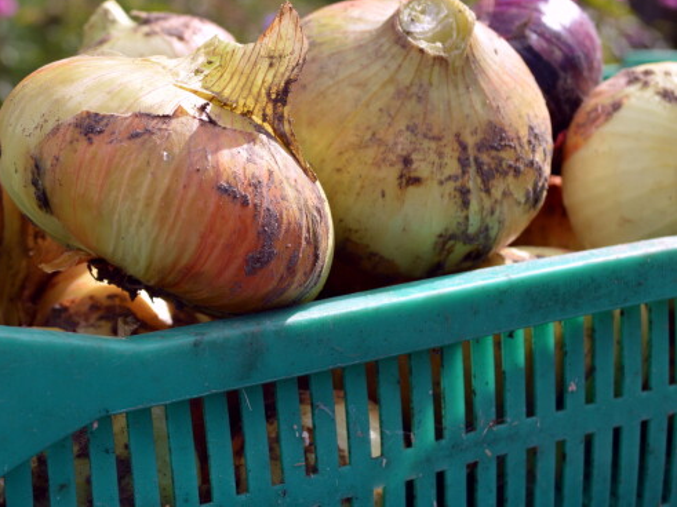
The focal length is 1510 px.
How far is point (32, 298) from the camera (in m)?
0.493
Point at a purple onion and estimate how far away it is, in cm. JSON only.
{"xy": [549, 44], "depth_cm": 53.5}
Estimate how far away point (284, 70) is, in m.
0.443
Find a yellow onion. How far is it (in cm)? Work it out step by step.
Location: (174, 171)
Opposite edges: (0, 110), (331, 229)
Apparent span = √((331 - 0)² + (229 - 110)²) = 352 px
Real span ≈ 9.9 cm
Depth = focal length · real span / apparent span = 1510 · 9.9 / 352 = 42.5 cm
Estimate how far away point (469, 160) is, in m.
0.472
